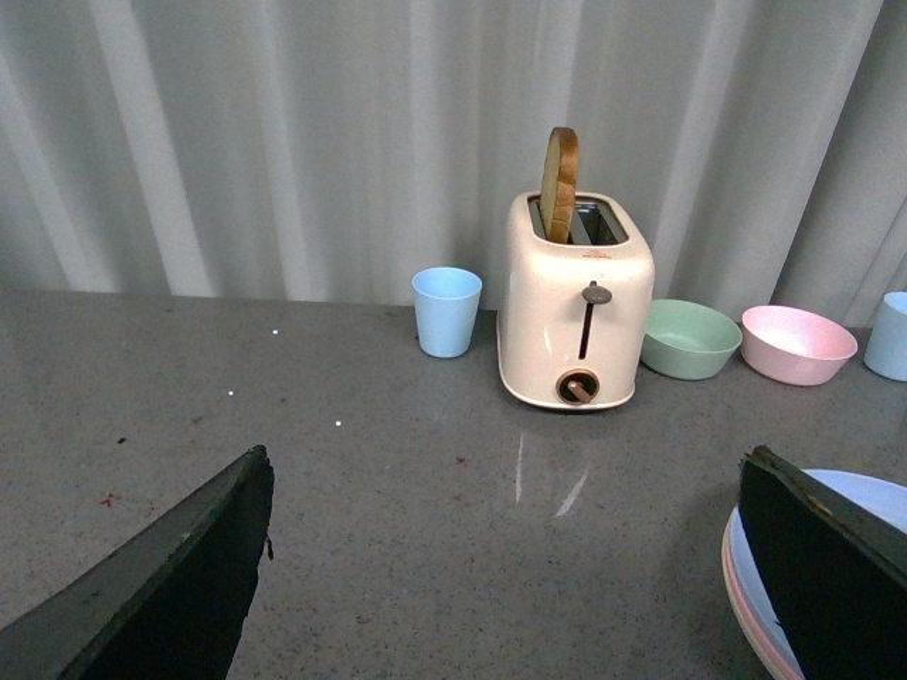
the pink plate at (747, 612) side-to-side offset from the gripper axis (millimetres; count right as positive):
+177
the pink plate at (747, 612) approach-axis distance ahead of gripper (millimetres):
144
